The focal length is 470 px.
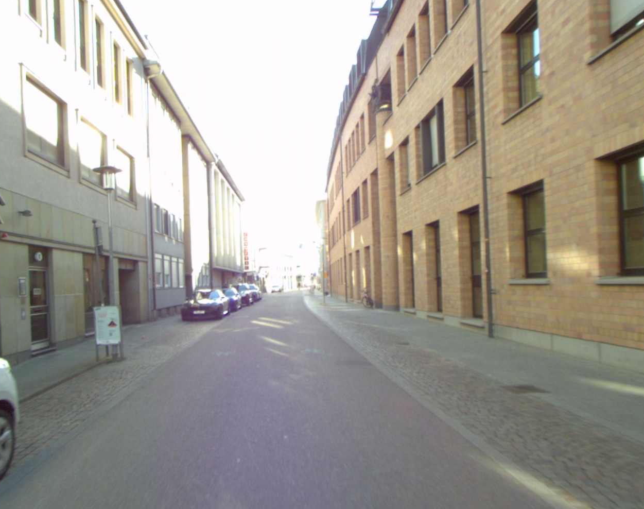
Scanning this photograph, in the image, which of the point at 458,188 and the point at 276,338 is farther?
the point at 458,188

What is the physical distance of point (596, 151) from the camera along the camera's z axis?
28.5 ft

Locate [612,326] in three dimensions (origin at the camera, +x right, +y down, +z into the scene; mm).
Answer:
(4614, 1194, 8293)

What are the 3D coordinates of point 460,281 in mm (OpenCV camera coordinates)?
(3943, 834, 14569)

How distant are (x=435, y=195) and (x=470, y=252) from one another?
2684 millimetres

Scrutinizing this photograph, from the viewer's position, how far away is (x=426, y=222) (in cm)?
1744

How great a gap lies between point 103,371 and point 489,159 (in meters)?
10.5

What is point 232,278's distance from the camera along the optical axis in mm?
50251

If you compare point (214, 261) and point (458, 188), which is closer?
point (458, 188)

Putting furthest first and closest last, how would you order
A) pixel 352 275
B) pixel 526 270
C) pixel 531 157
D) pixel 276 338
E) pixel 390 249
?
1. pixel 352 275
2. pixel 390 249
3. pixel 276 338
4. pixel 526 270
5. pixel 531 157

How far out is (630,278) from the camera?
27.7ft

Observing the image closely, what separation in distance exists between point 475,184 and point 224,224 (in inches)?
1347

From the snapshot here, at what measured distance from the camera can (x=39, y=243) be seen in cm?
1106

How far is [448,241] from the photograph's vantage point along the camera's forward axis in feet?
50.4

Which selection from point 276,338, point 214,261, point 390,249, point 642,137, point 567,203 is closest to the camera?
point 642,137

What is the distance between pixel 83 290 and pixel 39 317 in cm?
237

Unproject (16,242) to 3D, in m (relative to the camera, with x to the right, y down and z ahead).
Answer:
(-7.09, -0.28, 9.95)

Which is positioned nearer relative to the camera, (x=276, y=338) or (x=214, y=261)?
(x=276, y=338)

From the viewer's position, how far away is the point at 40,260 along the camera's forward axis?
11.2 m

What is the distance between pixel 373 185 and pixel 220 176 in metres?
19.7

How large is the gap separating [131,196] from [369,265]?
14373mm

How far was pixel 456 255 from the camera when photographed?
1477cm

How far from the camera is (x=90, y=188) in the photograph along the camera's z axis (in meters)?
14.4
